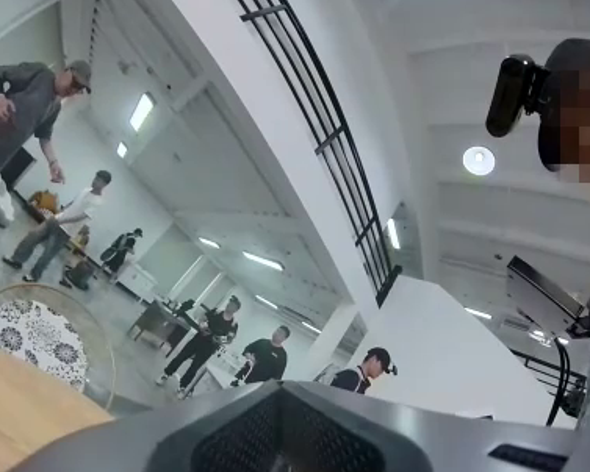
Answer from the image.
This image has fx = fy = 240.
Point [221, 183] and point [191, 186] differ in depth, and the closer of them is point [221, 183].
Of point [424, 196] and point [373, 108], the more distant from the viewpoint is point [424, 196].
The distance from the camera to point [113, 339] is 249cm.
